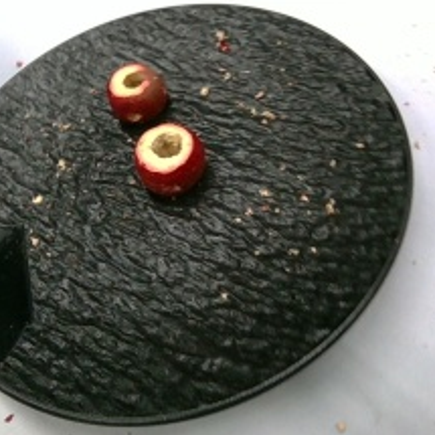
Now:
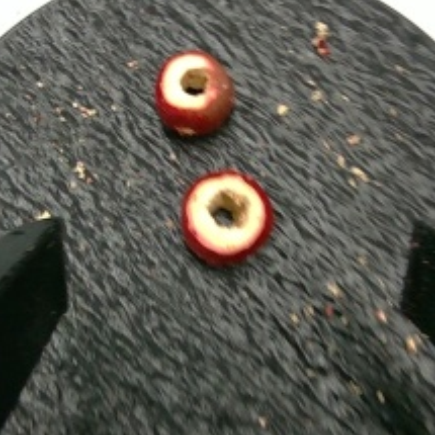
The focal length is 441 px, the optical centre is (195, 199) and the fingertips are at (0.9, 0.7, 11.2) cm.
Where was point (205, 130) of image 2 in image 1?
[149, 114]
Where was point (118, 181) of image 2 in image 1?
[91, 164]
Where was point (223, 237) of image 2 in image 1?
[165, 161]
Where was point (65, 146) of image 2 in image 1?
[49, 152]
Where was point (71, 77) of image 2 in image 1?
[49, 108]
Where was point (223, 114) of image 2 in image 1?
[158, 97]
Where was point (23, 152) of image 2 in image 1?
[18, 162]
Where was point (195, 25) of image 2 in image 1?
[133, 57]
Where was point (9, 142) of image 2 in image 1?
[7, 157]
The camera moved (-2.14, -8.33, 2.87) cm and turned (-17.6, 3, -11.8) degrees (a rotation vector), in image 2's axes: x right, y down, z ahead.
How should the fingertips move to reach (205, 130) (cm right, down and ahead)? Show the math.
Same point in image 1: (149, 114)
Lens distortion: small
With the camera's turn undone = (149, 114) rotated by (17.6, -3, 11.8) degrees = (154, -52)
Disparity in y = -52 − 130 = -182 px
Pixels from centre = -52 − 199 = -251 px
Depth = (focal length × move down − pixels from centre × move ahead) ÷ disparity = (441 × (-8.33) − (-251) × 2.87) ÷ (-182) = (-3673.53 − (-720.37)) ÷ (-182) = -2953.16 ÷ (-182) = 16.2 cm
Right of the camera = (x − centre x) × depth ÷ focal length = (205 − 195) × 16.2 ÷ 441 = 0.4 cm
Down from the camera = (y − centre y) × depth ÷ focal length = (130 − 199) × 16.2 ÷ 441 = -2.5 cm
Offset = (right, down, depth) − fingertips = (0.4, -2.5, 16.2) − (0.9, 0.7, 11.2) = (-0.5, -3.2, 5.0) cm
Between the fingers? no
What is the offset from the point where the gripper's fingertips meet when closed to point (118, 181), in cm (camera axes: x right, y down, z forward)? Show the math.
Same point in image 1: (91, 164)
Lens distortion: small
With the camera's turn undone = (91, 164) rotated by (17.6, -3, 11.8) degrees = (82, -7)
Disparity in y = -7 − 181 = -188 px
Pixels from centre = -7 − 199 = -206 px
Depth = (focal length × move down − pixels from centre × move ahead) ÷ disparity = (441 × (-8.33) − (-206) × 2.87) ÷ (-188) = (-3673.53 − (-591.22)) ÷ (-188) = -3082.31 ÷ (-188) = 16.4 cm
Right of the camera = (x − centre x) × depth ÷ focal length = (118 − 195) × 16.4 ÷ 441 = -2.9 cm
Down from the camera = (y − centre y) × depth ÷ focal length = (181 − 199) × 16.4 ÷ 441 = -0.7 cm
Offset = (right, down, depth) − fingertips = (-2.9, -0.7, 16.4) − (0.9, 0.7, 11.2) = (-3.8, -1.4, 5.2) cm
Between the fingers? no
